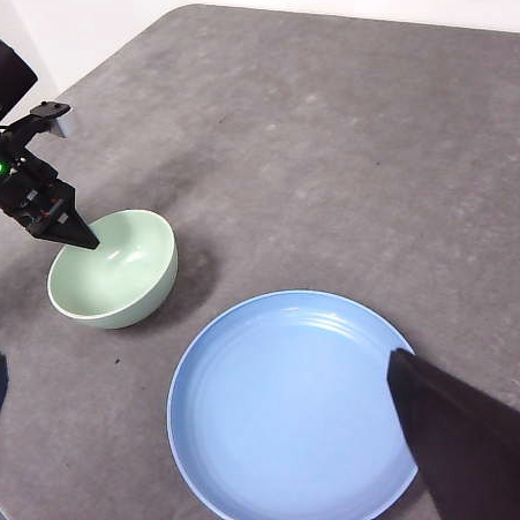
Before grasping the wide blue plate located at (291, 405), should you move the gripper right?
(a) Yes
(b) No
(a) Yes
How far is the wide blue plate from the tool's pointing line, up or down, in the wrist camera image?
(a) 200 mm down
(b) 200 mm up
(a) 200 mm down
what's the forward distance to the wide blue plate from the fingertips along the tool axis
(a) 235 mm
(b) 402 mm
(a) 235 mm
